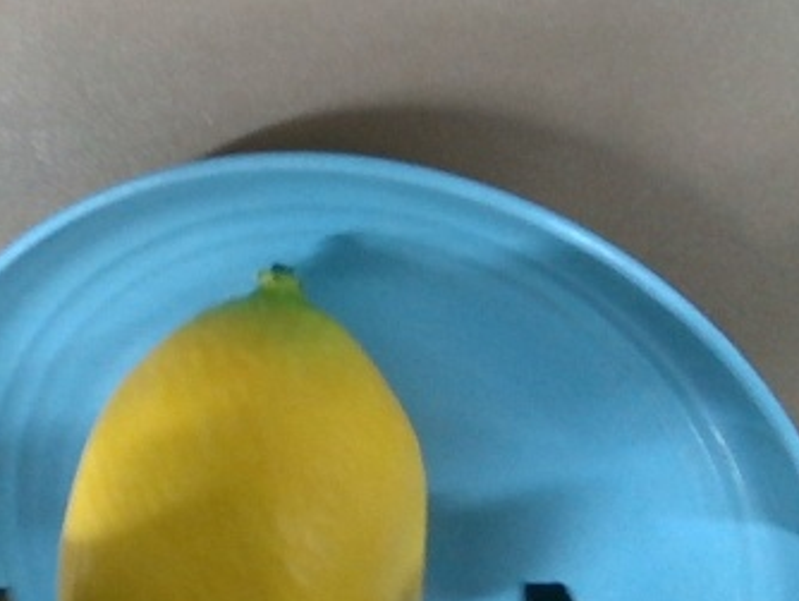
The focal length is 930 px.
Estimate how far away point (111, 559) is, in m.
0.148
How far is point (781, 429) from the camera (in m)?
0.143
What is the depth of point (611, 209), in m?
0.172
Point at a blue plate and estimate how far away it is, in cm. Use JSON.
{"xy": [615, 456], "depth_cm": 17.4}
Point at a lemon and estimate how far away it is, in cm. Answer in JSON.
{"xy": [242, 551], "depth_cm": 14.2}
